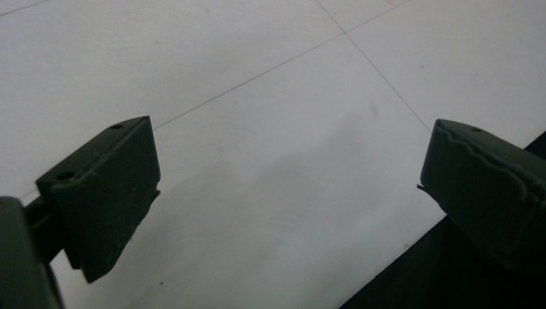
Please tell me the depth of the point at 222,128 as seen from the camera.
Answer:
5.0 in
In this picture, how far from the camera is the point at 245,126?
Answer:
5.1 in
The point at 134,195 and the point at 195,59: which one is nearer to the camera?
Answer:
The point at 134,195
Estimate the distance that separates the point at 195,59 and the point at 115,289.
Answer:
4.1 in
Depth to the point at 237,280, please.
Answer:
4.2 in
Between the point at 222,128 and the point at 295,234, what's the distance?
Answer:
2.2 in
